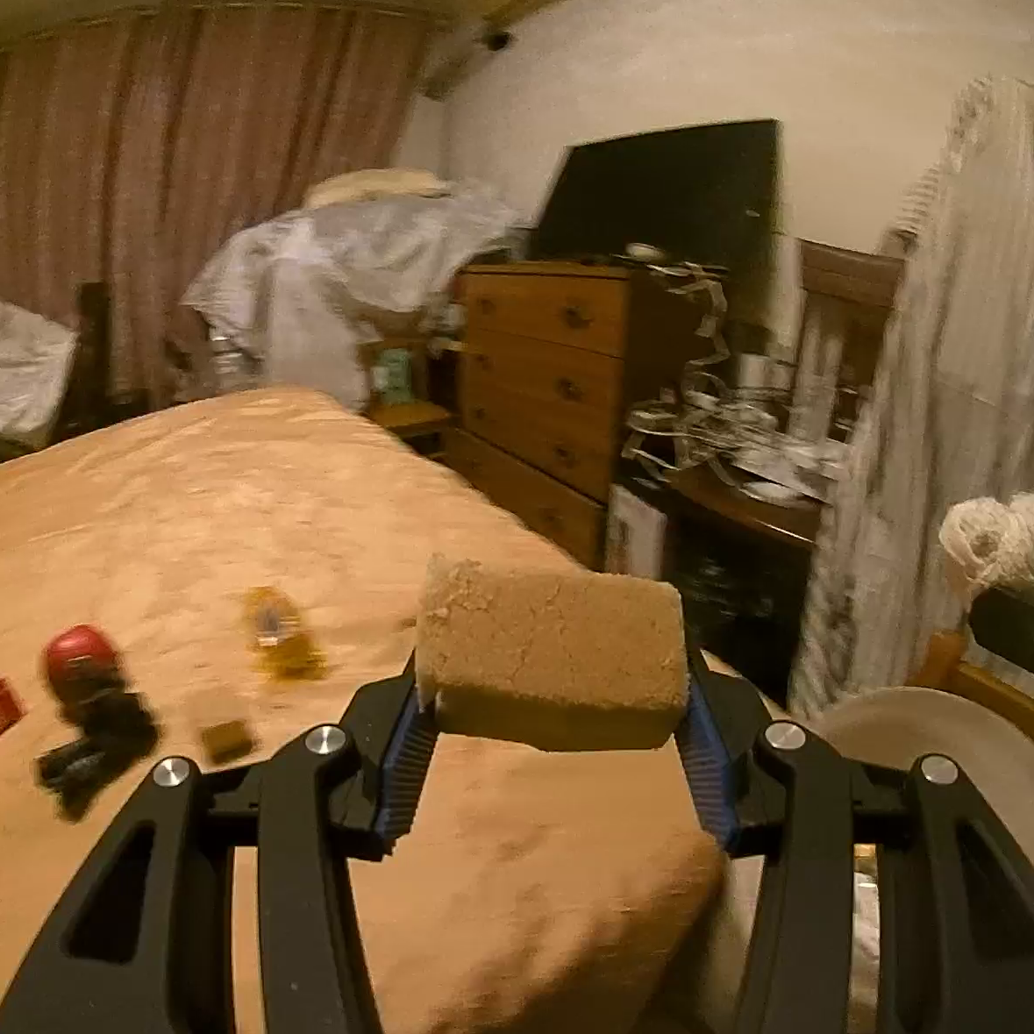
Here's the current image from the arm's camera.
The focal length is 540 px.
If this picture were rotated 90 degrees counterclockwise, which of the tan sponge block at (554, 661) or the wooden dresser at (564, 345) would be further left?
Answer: The wooden dresser
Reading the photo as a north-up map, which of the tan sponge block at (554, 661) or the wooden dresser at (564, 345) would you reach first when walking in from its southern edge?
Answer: The tan sponge block
